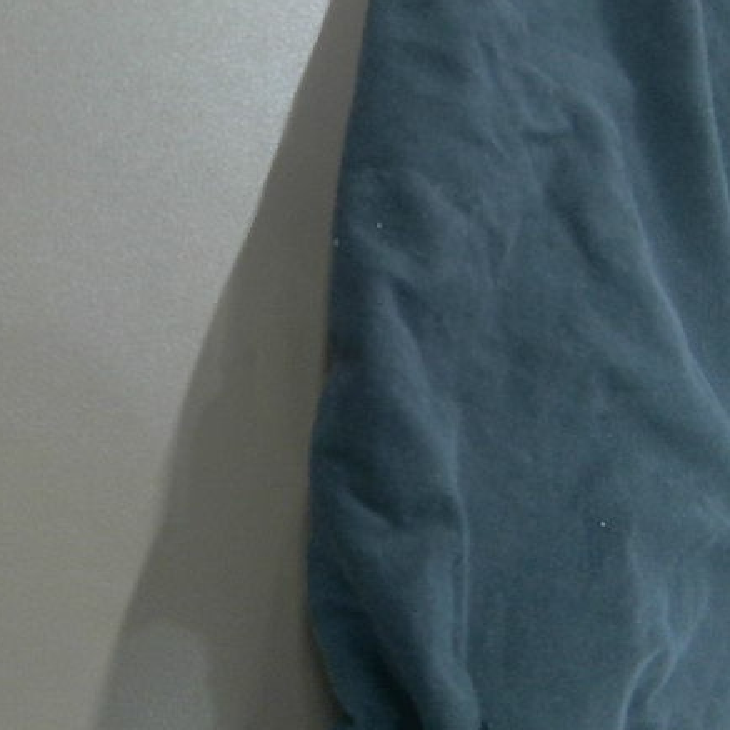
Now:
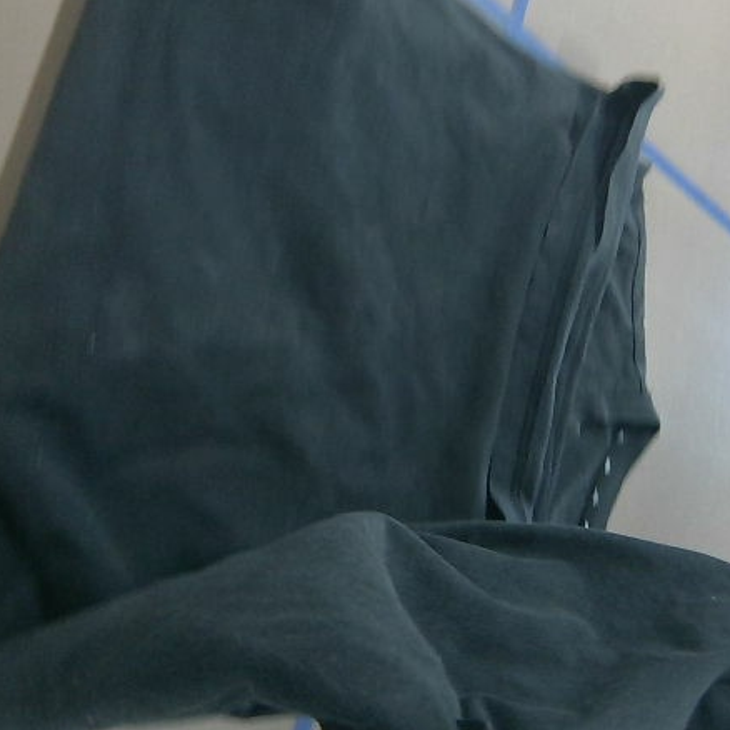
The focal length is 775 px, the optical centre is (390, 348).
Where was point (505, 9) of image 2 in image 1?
out of view
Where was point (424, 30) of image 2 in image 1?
out of view
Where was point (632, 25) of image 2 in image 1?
out of view
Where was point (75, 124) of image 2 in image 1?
out of view
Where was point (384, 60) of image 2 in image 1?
out of view
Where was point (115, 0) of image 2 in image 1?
out of view
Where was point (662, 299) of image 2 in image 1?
out of view
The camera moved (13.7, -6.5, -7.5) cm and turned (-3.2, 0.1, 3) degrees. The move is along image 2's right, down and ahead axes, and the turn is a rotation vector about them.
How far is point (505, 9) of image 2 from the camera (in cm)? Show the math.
Same point in image 1: out of view, so can't triangulate
Estimated depth ≈ 39.5 cm
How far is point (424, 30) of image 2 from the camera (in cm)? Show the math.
Same point in image 1: out of view, so can't triangulate
Estimated depth ≈ 35.9 cm
